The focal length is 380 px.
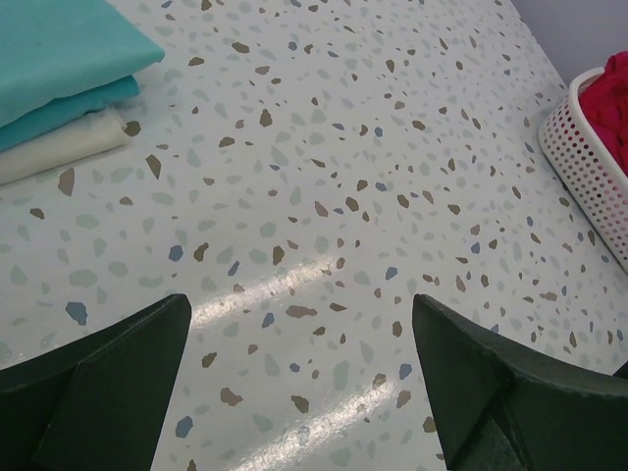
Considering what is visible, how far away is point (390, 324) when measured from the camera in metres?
0.399

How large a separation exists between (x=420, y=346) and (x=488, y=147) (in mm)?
507

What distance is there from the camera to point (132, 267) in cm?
32.8

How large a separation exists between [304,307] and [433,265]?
16.9 cm

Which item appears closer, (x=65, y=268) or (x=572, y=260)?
(x=65, y=268)

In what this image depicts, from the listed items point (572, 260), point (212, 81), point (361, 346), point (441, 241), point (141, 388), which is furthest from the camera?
point (572, 260)

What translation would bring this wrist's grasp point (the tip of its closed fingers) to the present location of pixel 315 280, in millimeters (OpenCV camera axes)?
(3, 17, 238)

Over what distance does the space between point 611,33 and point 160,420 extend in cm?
91.2

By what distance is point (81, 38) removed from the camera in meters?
0.298

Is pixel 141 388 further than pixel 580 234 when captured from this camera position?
No

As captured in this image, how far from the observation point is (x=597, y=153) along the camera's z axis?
521mm

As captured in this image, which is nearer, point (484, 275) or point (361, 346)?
point (361, 346)

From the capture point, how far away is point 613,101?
594 mm

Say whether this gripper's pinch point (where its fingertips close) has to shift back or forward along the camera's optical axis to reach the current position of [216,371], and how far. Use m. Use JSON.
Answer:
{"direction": "forward", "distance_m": 0.174}

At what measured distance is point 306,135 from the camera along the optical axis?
1.469 ft

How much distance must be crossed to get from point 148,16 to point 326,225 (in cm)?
31.0

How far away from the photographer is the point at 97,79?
0.300 m

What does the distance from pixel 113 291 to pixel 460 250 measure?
0.379m

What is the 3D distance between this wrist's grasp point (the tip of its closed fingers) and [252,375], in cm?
21.3

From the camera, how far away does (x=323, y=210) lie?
1.375 feet

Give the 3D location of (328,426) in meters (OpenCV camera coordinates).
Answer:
(0.007, 0.167, 0.339)

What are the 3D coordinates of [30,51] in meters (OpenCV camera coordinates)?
(-0.208, -0.134, 0.272)

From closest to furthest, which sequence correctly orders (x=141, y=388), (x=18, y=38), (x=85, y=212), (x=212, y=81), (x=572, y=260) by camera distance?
(x=141, y=388) < (x=18, y=38) < (x=85, y=212) < (x=212, y=81) < (x=572, y=260)

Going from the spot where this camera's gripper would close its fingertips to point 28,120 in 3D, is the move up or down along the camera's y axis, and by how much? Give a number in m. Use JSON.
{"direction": "up", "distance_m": 0.115}

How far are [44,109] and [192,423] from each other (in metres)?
0.272

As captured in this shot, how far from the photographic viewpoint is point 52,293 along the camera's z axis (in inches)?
11.77

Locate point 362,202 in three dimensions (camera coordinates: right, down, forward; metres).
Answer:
(0.049, -0.042, 0.443)
